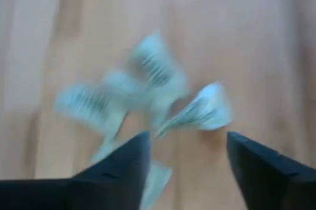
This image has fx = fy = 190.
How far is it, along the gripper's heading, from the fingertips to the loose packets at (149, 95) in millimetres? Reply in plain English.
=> Counting only the direction the gripper points, the loose packets at (149, 95) is ahead of the jaw tips by 47 millimetres.
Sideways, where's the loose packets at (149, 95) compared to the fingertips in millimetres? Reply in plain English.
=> For the fingers to line up with the loose packets at (149, 95), the hand should shift 29 millimetres to the left.
